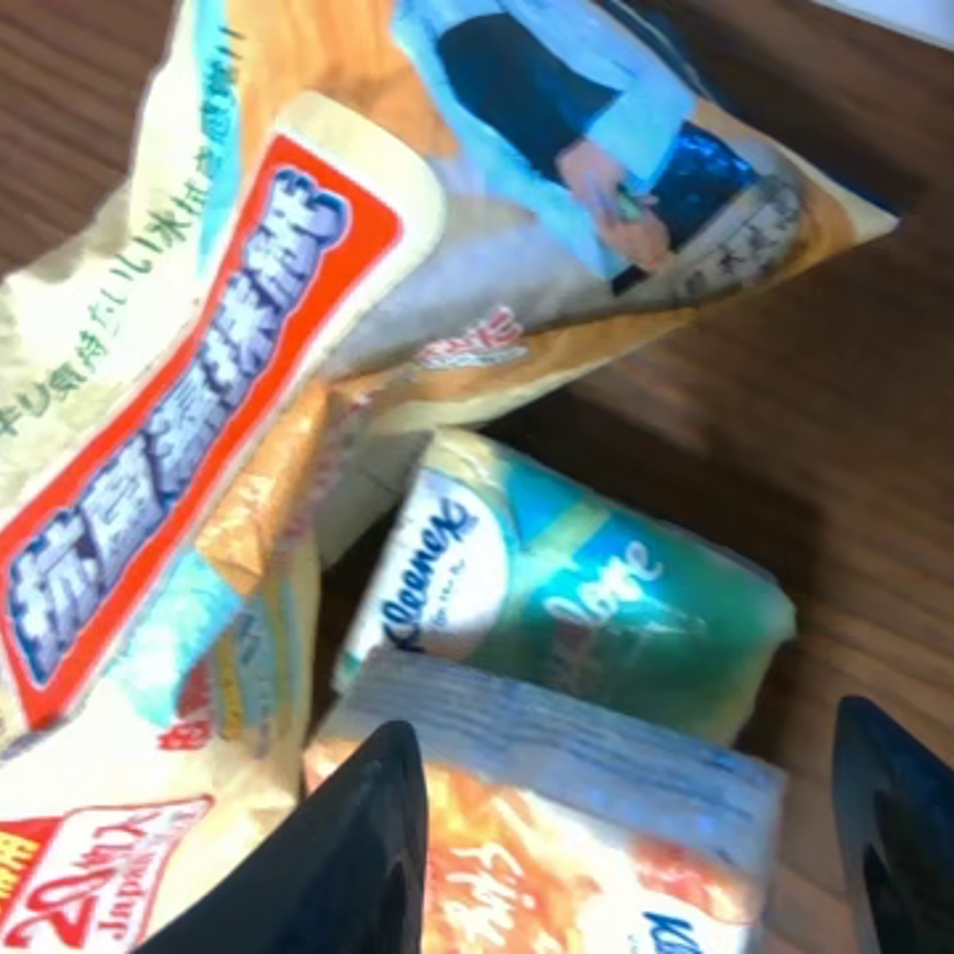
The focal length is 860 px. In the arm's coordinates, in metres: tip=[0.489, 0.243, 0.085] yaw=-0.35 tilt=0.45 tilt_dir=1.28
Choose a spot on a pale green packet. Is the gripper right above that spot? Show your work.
Pale green packet: pixel (547, 586)
Going straight down, the gripper lands at: (617, 676)
Gap right in the image ≈ -0.012 m
Gap up in the image ≈ 0.016 m
Image right, in the arm's axes = (cos(yaw), sin(yaw)) = (cos(-0.35), sin(-0.35)) = (0.939, -0.343)
Image up, in the arm's axes = (-sin(yaw), cos(yaw)) = (0.343, 0.939)
Move = gap right × image right + gap up × image up = -0.012 × (0.939, -0.343) + 0.016 × (0.343, 0.939) = (-0.006, 0.019) m
New position = tip + move = (0.489, 0.243) + (-0.006, 0.019) = (0.483, 0.262) m
Length of the move = √((-0.006)² + 0.019²) = 0.01992 m
Lined up (within 0.02 m)? 0.01992 < 0.02, so yes
